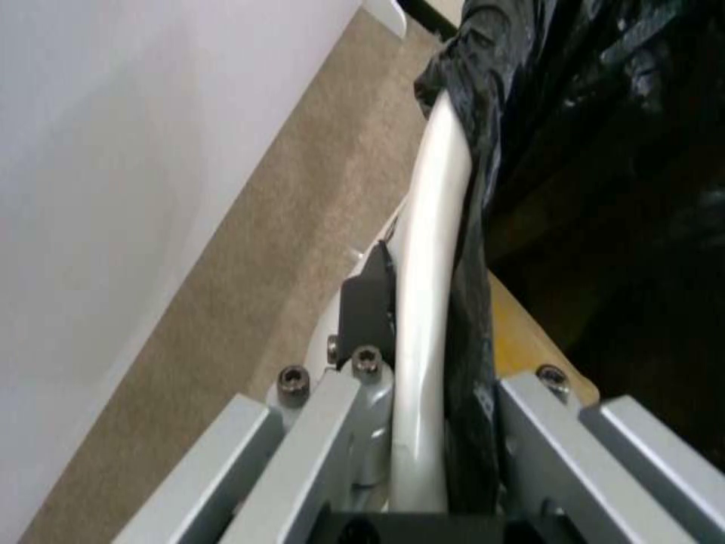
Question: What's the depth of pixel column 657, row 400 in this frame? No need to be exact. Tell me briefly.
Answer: Depth: 0.21 metres.

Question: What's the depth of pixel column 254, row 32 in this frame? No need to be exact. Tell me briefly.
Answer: Depth: 0.41 metres.

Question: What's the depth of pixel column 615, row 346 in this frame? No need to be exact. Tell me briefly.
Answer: Depth: 0.22 metres.

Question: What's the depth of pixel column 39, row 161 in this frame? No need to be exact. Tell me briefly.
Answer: Depth: 0.20 metres.

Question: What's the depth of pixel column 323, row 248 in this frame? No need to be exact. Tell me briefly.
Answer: Depth: 0.68 metres.

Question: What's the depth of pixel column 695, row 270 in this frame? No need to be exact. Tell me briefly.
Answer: Depth: 0.18 metres.

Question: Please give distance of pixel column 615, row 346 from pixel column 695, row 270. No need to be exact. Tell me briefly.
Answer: Roughly 0.05 metres in a straight line.

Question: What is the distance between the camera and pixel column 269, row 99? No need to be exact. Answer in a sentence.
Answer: It's 0.57 metres away.

